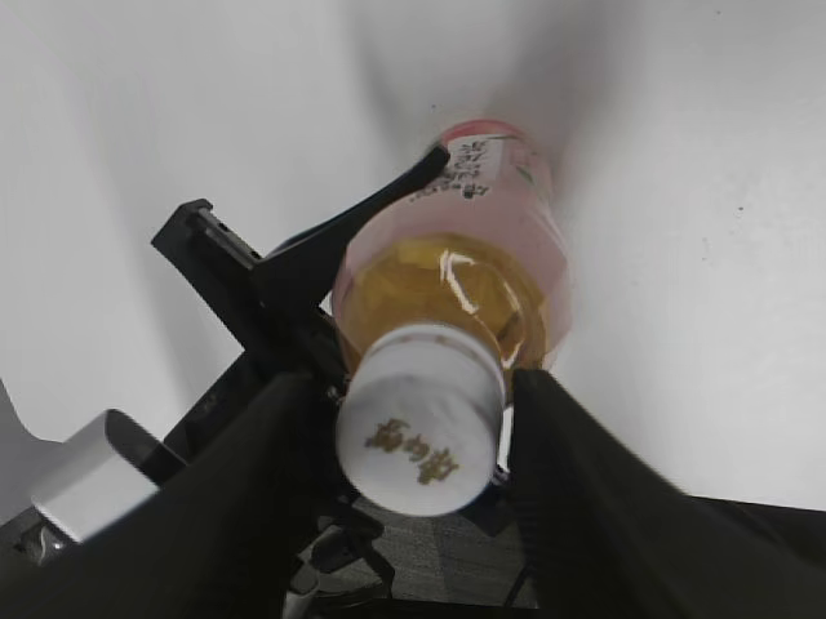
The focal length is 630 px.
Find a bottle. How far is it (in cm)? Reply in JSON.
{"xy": [452, 297], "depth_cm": 13.4}
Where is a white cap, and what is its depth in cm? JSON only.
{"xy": [420, 418], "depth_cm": 10.4}
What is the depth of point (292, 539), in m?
0.11
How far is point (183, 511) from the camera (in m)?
0.07
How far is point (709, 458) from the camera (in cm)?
33.4
